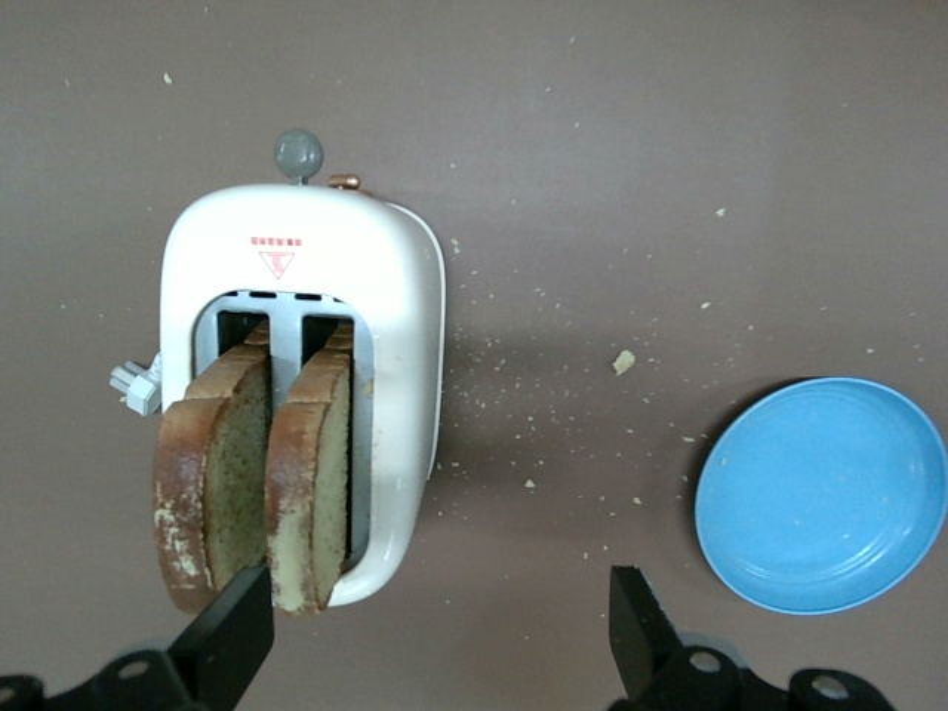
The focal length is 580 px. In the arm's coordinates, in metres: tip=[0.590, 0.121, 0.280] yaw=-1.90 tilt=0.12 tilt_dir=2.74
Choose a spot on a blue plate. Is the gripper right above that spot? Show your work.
Blue plate: at (821, 504)
Going straight down, the gripper lands at: (468, 364)
Gap right in the picture ≈ 0.285 m
Gap up in the picture ≈ -0.122 m
Picture right, in the arm's axes = (cos(yaw), sin(yaw)) = (cos(-1.90), sin(-1.90)) = (-0.323, -0.946)
Picture up, in the arm's axes = (-sin(yaw), cos(yaw)) = (0.946, -0.323)
Move = gap right × picture right + gap up × picture up = 0.285 × (-0.323, -0.946) + (-0.122) × (0.946, -0.323) = (-0.207, -0.230) m
Target = tip + move = (0.590, 0.121) + (-0.207, -0.230) = (0.383, -0.109) m
Distance to move = √((-0.207)² + (-0.230)²) = 0.309 m
Lined up (within 0.02 m)? 0.309 ≥ 0.02, so no
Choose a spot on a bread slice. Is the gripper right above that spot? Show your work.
Bread slice: at (307, 458)
Going straight down, the gripper lands at: (468, 364)
Gap right in the picture ≈ -0.055 m
Gap up in the picture ≈ 0.015 m, after correcting for the viewing angle (in raw pixels, the point is below the landing spot)
Picture right, in the arm's axes = (cos(yaw), sin(yaw)) = (cos(-1.90), sin(-1.90)) = (-0.323, -0.946)
Picture up, in the arm's axes = (-sin(yaw), cos(yaw)) = (0.946, -0.323)
Move = gap right × picture right + gap up × picture up = -0.055 × (-0.323, -0.946) + 0.015 × (0.946, -0.323) = (0.032, 0.047) m
Target = tip + move = (0.590, 0.121) + (0.032, 0.047) = (0.622, 0.168) m
Distance to move = √(0.032² + 0.047²) = 0.057 m
Lined up (within 0.02 m)? 0.057 ≥ 0.02, so no
